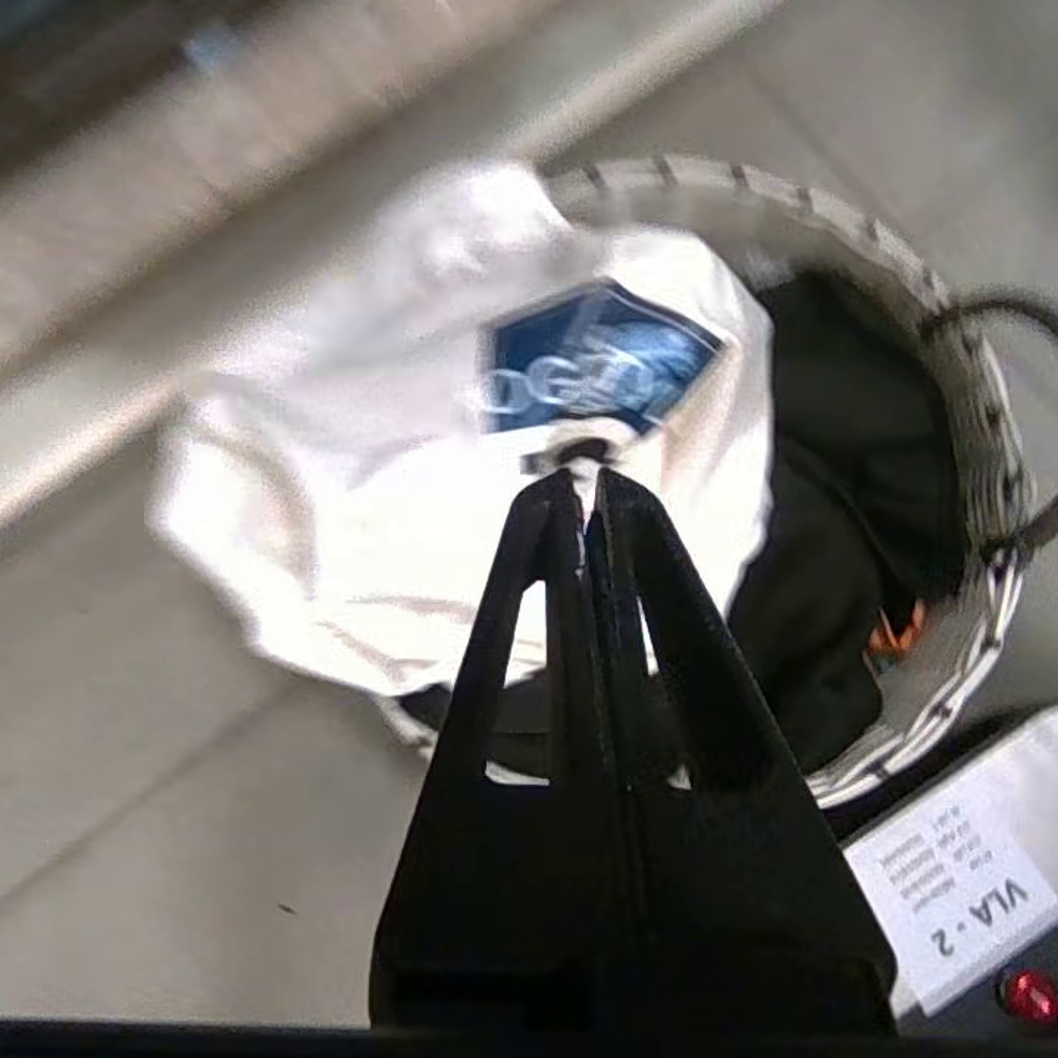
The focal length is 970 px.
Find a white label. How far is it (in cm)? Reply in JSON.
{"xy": [957, 891], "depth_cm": 54.8}
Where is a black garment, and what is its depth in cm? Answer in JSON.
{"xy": [866, 534], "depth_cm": 52.8}
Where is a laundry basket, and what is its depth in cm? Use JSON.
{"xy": [781, 225], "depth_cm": 54.6}
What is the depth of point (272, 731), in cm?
81.3
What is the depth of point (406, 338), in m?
0.447
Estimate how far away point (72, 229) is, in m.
0.624
